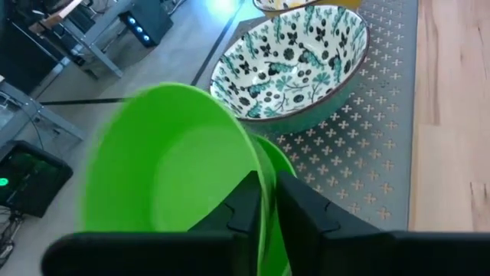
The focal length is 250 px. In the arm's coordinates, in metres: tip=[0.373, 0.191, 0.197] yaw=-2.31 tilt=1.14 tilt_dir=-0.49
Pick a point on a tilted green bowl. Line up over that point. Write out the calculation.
Tilted green bowl: at (172, 169)
Spot straight below the gripper: (314, 234)
Error right in the picture ≈ -0.062 m
Error up in the picture ≈ 0.028 m
Picture right, in the arm's axes = (cos(yaw), sin(yaw)) = (cos(-2.31), sin(-2.31)) = (-0.674, -0.739)
Picture up, in the arm's axes = (-sin(yaw), cos(yaw)) = (0.739, -0.674)
Move = error right × picture right + error up × picture up = -0.062 × (-0.674, -0.739) + 0.028 × (0.739, -0.674) = (0.062, 0.027) m
New position = tip + move = (0.373, 0.191) + (0.062, 0.027) = (0.435, 0.218) m
Length of the move = √(0.062² + 0.027²) = 0.068 m
Lined up before moving (within 0.02 m)? 0.068 ≥ 0.02, so no
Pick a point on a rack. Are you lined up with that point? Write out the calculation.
Rack: at (367, 146)
Spot straight below the gripper: (314, 234)
Error right in the picture ≈ 0.048 m
Error up in the picture ≈ 0.052 m
Picture right, in the arm's axes = (cos(yaw), sin(yaw)) = (cos(-2.31), sin(-2.31)) = (-0.674, -0.739)
Picture up, in the arm's axes = (-sin(yaw), cos(yaw)) = (0.739, -0.674)
Move = error right × picture right + error up × picture up = 0.048 × (-0.674, -0.739) + 0.052 × (0.739, -0.674) = (0.006, -0.071) m
New position = tip + move = (0.373, 0.191) + (0.006, -0.071) = (0.379, 0.120) m
Length of the move = √(0.006² + (-0.071)²) = 0.071 m
Lined up (within 0.02 m)? 0.071 ≥ 0.02, so no
